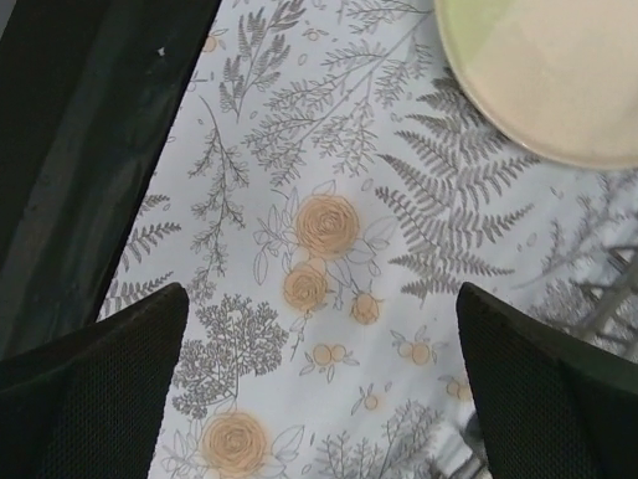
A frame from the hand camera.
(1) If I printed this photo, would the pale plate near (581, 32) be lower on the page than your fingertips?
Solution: no
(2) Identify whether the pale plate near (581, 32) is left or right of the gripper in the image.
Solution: right
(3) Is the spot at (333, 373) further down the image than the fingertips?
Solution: yes
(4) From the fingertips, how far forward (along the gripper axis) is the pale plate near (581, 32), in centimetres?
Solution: 21.7 centimetres
